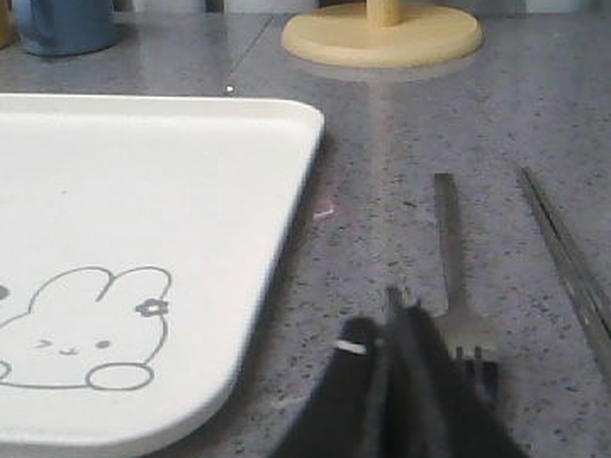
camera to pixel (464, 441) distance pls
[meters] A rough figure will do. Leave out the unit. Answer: 0.08
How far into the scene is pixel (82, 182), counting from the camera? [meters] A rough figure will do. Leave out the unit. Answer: 0.41
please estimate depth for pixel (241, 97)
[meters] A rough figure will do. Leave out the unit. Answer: 0.51
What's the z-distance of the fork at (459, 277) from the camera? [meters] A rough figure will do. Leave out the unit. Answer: 0.31
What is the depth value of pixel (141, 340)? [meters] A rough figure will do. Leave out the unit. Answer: 0.29
